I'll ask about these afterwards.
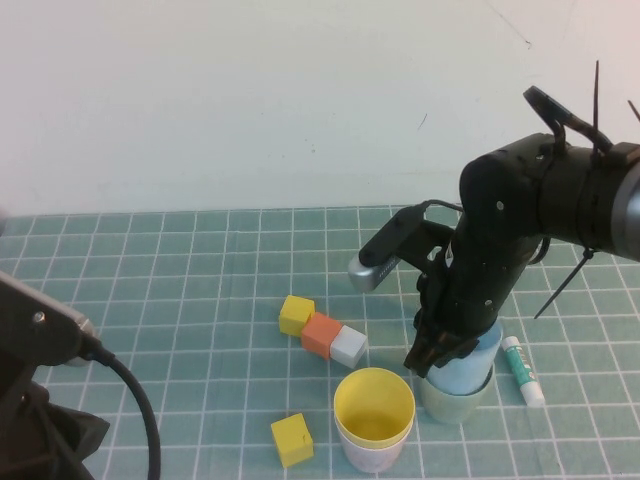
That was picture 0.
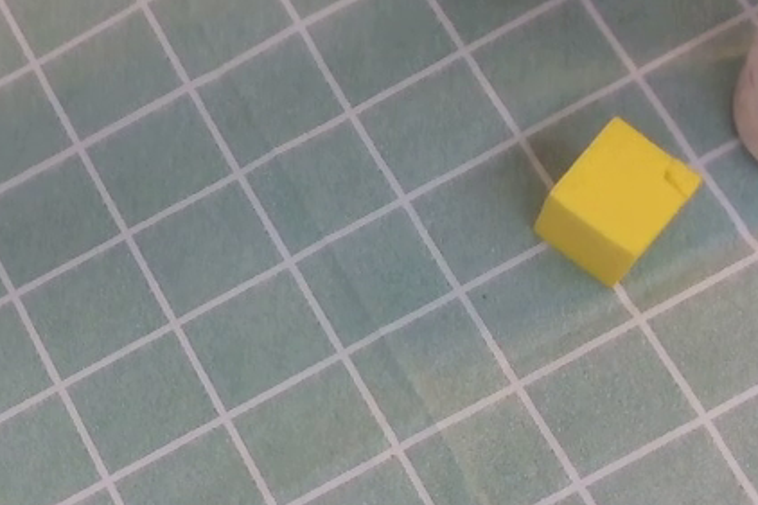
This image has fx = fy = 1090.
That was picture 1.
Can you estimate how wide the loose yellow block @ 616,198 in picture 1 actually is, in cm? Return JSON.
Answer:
{"estimate_cm": 5}
